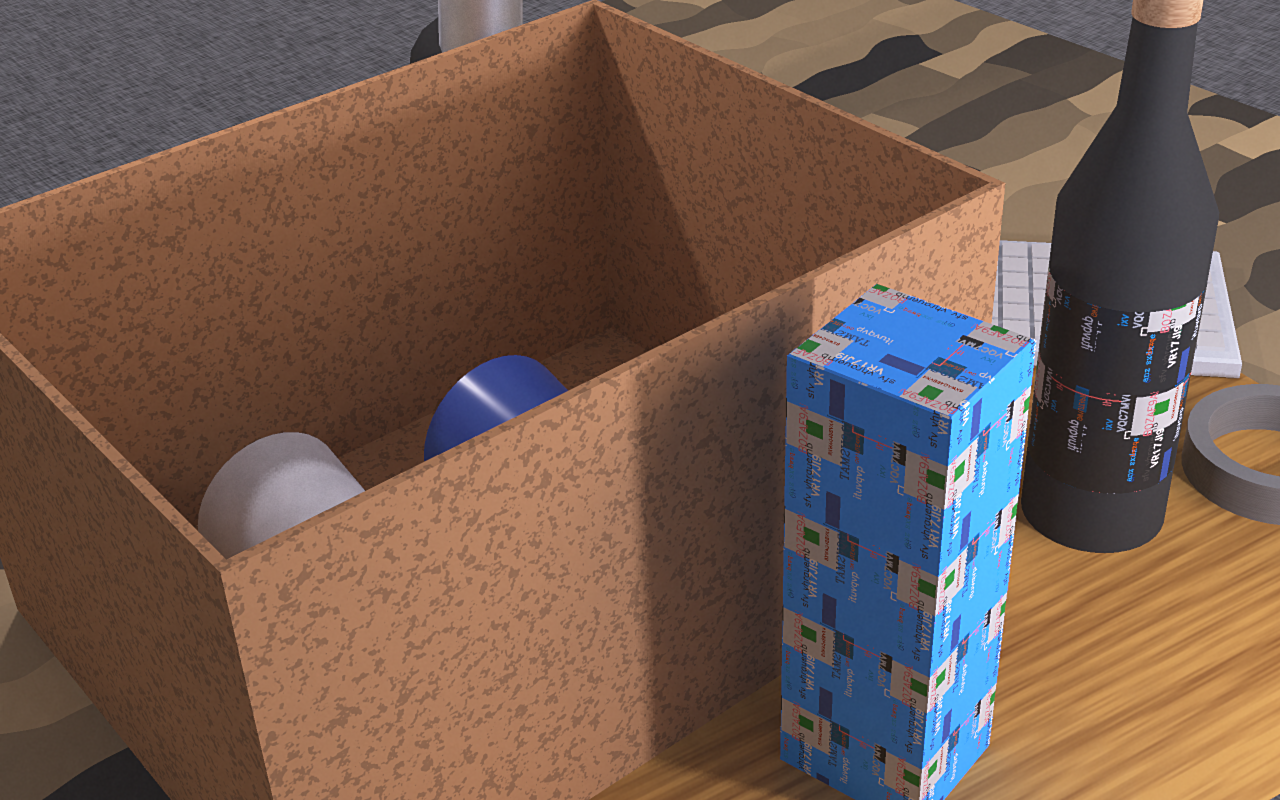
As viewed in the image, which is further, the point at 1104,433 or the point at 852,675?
the point at 1104,433

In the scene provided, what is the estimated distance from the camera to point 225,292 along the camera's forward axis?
894mm

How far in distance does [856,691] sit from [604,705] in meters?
0.110

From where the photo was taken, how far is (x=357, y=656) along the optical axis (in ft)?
2.109

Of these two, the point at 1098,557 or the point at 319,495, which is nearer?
the point at 319,495

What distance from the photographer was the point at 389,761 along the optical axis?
0.681m

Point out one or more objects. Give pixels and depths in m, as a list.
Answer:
- box (898, 542): 0.677 m

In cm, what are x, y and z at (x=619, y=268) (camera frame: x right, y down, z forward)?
(-1.3, -8.1, 106.0)

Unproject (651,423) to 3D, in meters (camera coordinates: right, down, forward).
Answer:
(0.005, 0.009, 0.695)

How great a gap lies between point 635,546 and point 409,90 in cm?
31.9

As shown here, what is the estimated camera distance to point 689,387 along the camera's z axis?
70.1 centimetres

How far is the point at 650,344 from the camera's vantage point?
3.501 feet

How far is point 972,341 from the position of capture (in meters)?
0.669

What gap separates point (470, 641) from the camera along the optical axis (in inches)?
26.81

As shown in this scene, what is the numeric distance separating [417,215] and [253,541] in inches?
8.50

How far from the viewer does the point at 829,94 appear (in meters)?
1.369

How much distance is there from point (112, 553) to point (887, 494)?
1.012 ft

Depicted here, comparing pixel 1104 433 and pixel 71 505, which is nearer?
pixel 71 505
